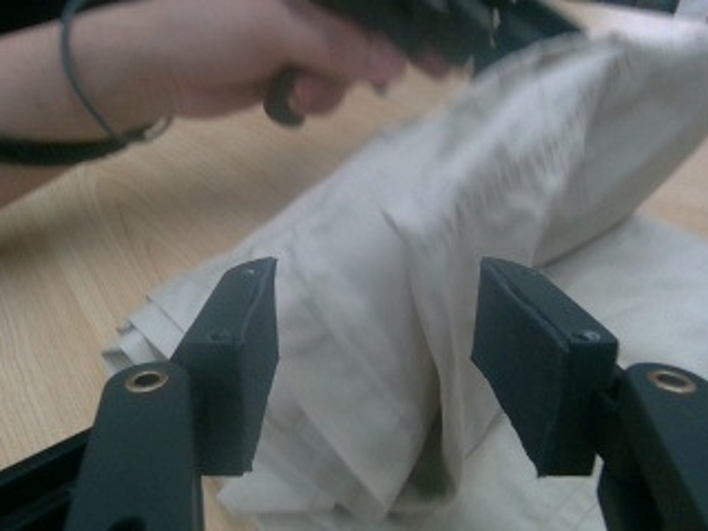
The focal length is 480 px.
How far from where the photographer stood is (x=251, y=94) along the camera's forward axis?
9.24 inches

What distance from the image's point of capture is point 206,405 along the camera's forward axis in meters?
0.070

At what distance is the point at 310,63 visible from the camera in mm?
213

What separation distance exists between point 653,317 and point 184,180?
0.861 ft

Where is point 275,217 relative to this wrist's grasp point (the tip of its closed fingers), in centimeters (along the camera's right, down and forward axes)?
(-4.6, -3.1, 13.8)

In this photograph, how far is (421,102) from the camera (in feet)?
1.139

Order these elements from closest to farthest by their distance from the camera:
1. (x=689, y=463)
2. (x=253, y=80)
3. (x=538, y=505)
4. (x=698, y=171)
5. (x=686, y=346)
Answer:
1. (x=689, y=463)
2. (x=538, y=505)
3. (x=686, y=346)
4. (x=253, y=80)
5. (x=698, y=171)

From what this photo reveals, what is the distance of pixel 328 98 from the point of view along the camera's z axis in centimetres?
23.0

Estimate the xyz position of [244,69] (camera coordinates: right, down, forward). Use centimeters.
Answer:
(-5.0, -8.9, 21.7)

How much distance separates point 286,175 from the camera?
0.294 meters

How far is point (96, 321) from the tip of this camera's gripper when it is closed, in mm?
166

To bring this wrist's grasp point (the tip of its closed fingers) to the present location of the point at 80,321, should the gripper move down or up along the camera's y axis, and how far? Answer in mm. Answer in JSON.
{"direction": "down", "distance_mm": 20}

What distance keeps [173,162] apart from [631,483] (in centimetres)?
31.8

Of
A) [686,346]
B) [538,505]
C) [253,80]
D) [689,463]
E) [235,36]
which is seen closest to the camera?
[689,463]

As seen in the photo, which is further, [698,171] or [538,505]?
[698,171]

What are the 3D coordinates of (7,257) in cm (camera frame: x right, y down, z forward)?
(-19.5, -0.4, 26.2)

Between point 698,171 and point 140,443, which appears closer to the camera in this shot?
point 140,443

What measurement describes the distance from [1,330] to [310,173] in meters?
0.181

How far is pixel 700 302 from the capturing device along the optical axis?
196 millimetres

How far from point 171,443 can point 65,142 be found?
22.5cm

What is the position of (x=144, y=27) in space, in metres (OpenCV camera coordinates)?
(-0.092, -0.105, 0.207)

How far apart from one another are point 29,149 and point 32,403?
0.119 metres

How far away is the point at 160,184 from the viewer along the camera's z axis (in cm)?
30.1

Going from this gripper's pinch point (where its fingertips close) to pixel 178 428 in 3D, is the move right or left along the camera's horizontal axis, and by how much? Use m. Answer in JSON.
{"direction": "left", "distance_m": 0.026}

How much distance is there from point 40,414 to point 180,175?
0.558 feet

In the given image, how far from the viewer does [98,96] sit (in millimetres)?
217

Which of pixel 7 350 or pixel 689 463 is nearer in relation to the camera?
pixel 689 463
